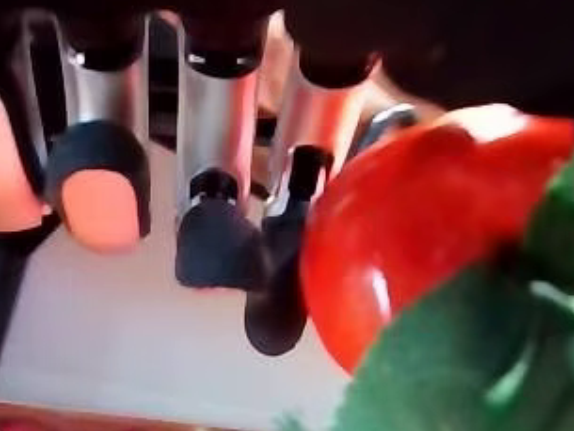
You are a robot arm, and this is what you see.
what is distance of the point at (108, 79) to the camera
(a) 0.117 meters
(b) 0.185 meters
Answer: a
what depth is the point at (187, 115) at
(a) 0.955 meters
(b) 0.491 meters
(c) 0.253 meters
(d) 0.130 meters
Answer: d
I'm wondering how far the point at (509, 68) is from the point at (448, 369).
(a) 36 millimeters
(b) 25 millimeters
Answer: a
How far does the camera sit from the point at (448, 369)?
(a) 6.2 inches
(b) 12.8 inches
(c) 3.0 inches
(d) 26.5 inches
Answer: c
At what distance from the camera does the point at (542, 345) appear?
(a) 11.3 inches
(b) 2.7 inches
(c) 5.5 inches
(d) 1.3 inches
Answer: b
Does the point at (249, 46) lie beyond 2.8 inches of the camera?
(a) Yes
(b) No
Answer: a
